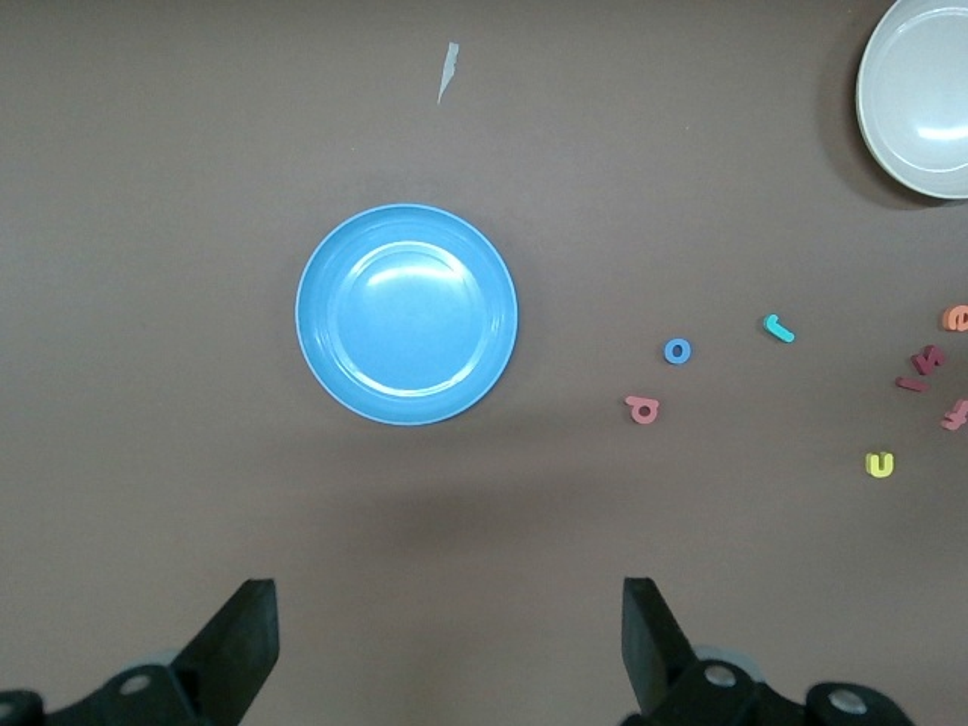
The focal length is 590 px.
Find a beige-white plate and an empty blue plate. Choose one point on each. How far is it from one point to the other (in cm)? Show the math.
Beige-white plate: at (923, 89), depth ≈ 53.5 cm
Empty blue plate: at (404, 315), depth ≈ 54.1 cm
Offset across the image ≈ 52.0 cm
Depth offset = 54.1 - 53.5 = 0.6 cm
Straight-line distance = √(offset across the image² + depth offset²) = √(52.0² + 0.6²) = 52.0 cm
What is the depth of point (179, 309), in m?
0.538
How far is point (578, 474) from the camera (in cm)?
57.1
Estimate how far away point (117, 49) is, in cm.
51.1
